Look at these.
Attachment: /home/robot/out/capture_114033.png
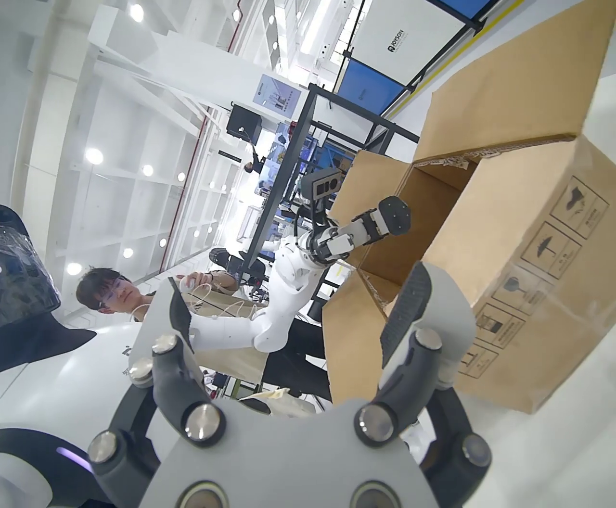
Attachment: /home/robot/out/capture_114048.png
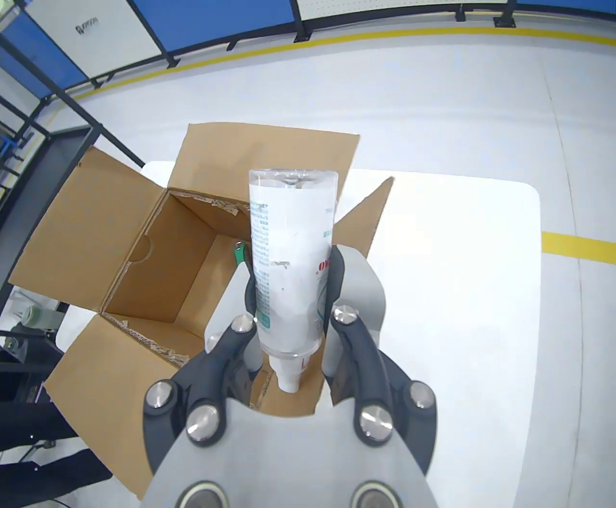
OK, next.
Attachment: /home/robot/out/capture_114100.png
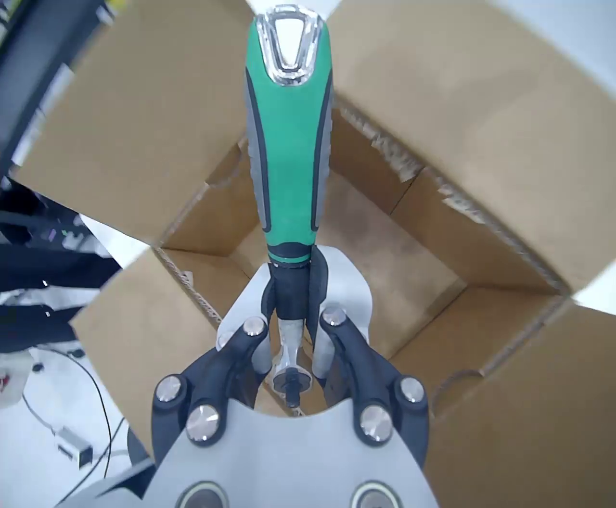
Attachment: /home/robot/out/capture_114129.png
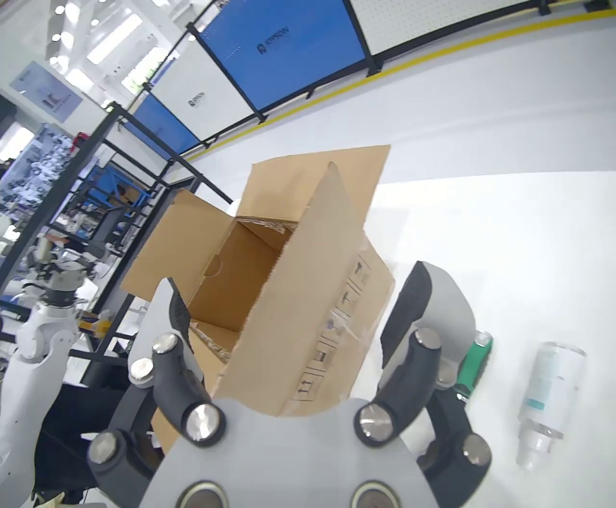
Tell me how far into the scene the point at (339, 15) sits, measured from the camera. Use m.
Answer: 1.685
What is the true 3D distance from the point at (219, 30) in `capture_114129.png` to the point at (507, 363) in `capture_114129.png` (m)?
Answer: 3.196
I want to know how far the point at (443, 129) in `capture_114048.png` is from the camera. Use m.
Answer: 1.242
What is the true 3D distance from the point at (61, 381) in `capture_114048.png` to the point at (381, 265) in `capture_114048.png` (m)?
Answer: 0.497
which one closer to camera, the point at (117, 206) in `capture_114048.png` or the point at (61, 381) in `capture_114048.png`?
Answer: point at (61, 381) in `capture_114048.png`
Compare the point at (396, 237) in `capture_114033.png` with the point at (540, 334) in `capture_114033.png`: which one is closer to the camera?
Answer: point at (540, 334) in `capture_114033.png`
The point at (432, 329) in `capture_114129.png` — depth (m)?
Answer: 0.076
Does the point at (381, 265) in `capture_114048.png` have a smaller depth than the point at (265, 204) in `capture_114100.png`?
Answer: No
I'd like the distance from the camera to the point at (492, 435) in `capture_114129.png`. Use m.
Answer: 0.247
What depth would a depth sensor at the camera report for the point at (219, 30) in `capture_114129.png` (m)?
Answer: 2.100
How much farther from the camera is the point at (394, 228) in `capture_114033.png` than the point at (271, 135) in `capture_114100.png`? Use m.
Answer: 0.278
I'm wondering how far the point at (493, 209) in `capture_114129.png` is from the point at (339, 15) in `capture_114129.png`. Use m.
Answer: 2.275
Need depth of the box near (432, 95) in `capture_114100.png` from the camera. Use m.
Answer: 0.175
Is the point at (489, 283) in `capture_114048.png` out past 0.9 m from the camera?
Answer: No
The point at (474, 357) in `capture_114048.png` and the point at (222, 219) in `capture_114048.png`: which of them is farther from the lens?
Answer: point at (222, 219) in `capture_114048.png`
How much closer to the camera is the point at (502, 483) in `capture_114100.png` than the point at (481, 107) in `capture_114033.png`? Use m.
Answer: 0.128
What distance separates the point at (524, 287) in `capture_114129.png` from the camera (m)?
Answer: 0.291
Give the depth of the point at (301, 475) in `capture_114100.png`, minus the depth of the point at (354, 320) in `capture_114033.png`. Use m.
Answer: -0.326
